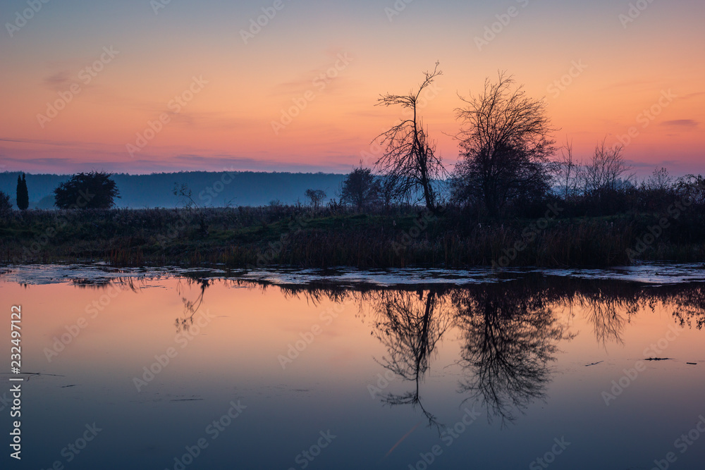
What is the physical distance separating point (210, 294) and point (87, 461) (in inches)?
296

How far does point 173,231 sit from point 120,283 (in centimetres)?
1152

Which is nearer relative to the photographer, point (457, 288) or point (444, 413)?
point (444, 413)

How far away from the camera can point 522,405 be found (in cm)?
515

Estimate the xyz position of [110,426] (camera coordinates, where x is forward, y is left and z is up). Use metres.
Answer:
(4.63, 2.09, -1.65)

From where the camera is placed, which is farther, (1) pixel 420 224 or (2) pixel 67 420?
(1) pixel 420 224

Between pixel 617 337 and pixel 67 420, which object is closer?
pixel 67 420

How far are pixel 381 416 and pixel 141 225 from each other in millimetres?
25441

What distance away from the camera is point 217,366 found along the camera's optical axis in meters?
6.37

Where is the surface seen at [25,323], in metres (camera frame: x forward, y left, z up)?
(8.69, 5.30, -1.44)

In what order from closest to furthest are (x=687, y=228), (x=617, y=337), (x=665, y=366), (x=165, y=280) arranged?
(x=665, y=366), (x=617, y=337), (x=165, y=280), (x=687, y=228)

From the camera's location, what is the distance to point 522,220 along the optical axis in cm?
2030

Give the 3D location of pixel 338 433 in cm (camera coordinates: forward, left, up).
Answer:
(450, 12, -166)

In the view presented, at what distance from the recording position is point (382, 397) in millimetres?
5367

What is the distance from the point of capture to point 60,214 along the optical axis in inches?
1271

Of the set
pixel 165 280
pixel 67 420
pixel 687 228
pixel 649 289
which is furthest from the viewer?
pixel 687 228

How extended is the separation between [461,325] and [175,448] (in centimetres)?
505

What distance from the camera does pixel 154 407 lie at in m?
5.08

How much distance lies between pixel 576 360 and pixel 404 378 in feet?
7.39

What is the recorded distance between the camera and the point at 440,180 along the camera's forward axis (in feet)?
69.5

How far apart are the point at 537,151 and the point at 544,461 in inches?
738

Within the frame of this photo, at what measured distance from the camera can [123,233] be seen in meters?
26.2

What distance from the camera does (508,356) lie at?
6.72m
